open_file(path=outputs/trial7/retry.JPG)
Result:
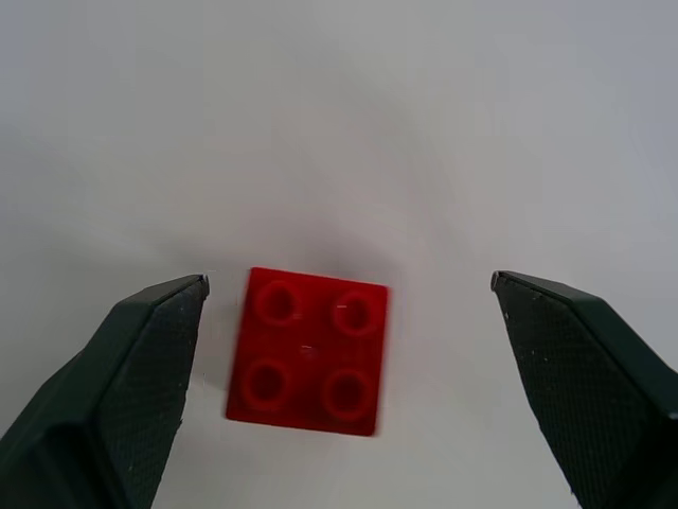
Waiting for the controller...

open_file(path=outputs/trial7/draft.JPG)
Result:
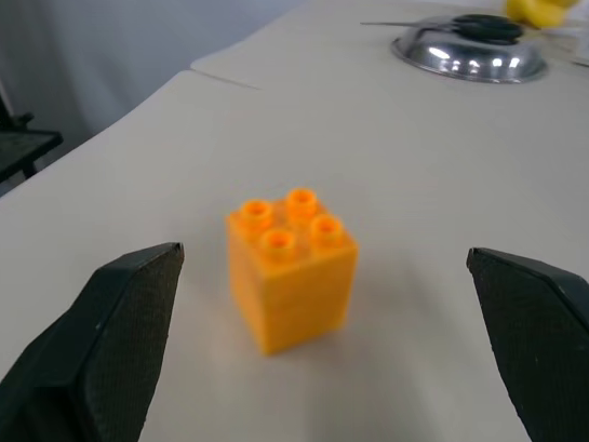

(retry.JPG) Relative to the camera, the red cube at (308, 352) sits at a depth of nine centimetres.
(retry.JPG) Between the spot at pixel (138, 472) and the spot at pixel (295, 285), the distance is five centimetres.
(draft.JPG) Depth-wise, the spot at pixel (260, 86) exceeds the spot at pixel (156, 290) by twenty-five centimetres.
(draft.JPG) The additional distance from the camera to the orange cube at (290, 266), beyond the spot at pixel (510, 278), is five centimetres.
